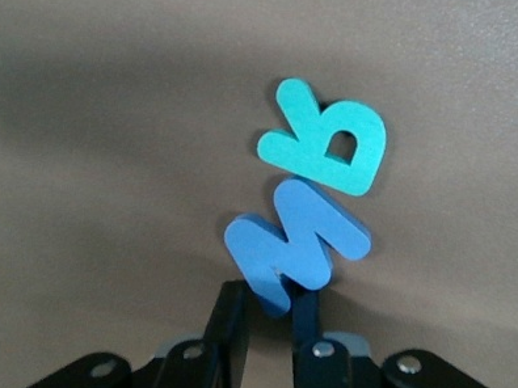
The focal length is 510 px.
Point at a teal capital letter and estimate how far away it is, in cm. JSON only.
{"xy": [298, 151], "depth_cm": 14.3}
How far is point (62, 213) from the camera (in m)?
0.16
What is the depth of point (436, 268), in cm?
15.1
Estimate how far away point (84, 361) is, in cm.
11.0
